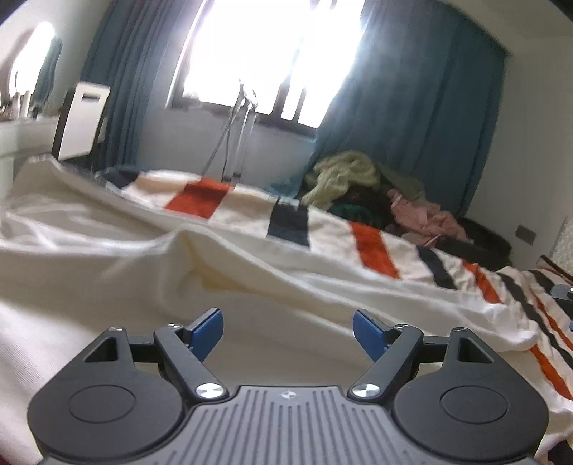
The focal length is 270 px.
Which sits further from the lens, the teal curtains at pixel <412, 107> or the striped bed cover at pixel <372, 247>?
teal curtains
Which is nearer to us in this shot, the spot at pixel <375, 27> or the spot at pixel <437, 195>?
spot at pixel <375, 27>
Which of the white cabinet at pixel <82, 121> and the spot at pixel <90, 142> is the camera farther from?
spot at pixel <90, 142>
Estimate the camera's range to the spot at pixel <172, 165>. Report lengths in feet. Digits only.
5.5
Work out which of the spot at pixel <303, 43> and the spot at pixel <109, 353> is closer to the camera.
spot at pixel <109, 353>
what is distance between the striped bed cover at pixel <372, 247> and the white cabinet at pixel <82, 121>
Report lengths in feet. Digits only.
4.5
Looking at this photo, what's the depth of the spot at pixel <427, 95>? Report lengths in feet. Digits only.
5.1
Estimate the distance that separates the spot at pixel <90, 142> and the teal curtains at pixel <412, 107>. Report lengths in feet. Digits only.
6.7
